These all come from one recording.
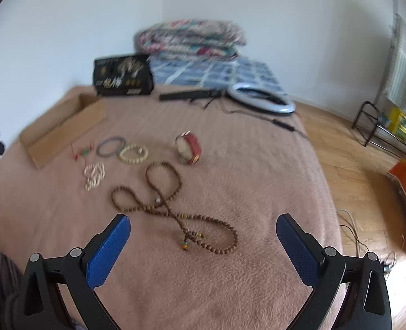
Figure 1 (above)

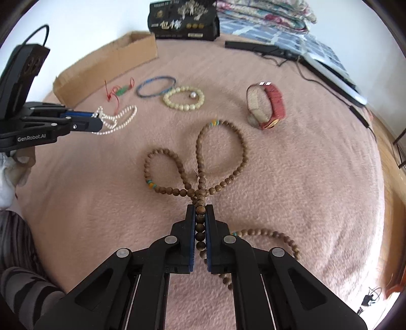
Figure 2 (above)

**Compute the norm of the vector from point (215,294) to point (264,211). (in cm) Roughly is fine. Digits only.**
9

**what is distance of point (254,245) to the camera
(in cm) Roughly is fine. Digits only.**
12

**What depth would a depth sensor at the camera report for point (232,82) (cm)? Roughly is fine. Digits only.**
23

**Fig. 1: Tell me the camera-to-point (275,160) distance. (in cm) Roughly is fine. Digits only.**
35

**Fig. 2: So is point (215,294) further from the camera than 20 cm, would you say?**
No

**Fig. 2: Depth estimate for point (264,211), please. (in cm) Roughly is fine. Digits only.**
14

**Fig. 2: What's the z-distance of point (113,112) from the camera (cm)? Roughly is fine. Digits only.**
21

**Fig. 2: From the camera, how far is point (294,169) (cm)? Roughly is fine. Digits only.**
16

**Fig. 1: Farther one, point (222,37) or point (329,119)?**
point (329,119)

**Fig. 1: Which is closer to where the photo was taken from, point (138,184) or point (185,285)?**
point (185,285)

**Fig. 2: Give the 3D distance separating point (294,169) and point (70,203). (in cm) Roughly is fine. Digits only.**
28

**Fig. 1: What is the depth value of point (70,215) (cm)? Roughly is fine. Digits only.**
22

